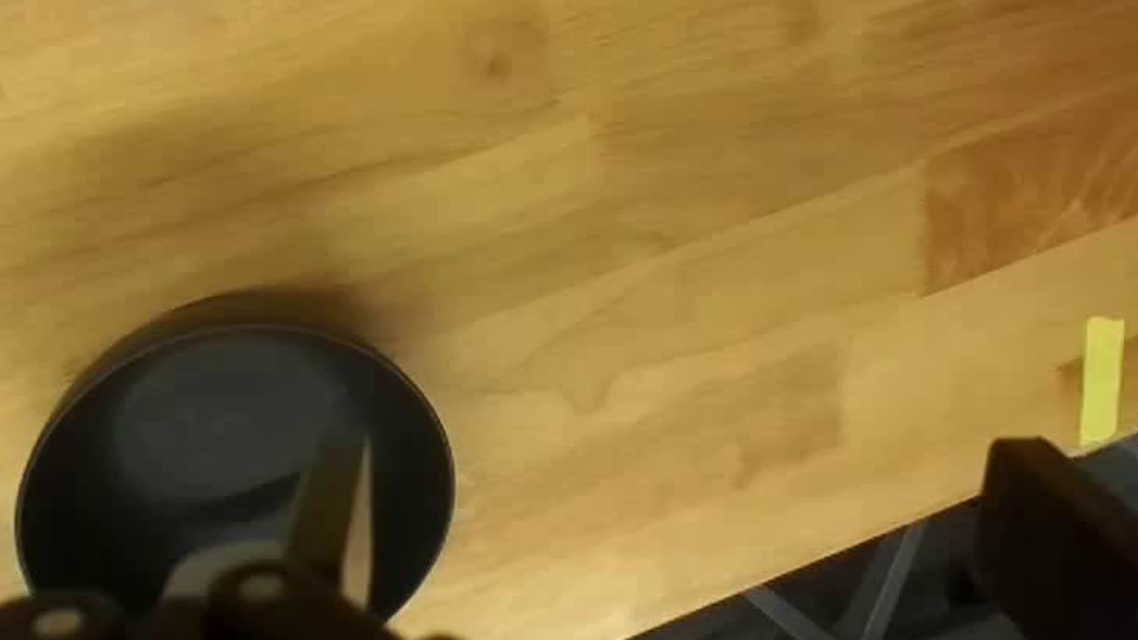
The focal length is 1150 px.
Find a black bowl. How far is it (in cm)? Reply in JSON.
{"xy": [189, 422], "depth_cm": 49.3}
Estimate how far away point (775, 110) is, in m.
0.503
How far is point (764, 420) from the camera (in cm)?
58.4
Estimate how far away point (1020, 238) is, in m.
0.572
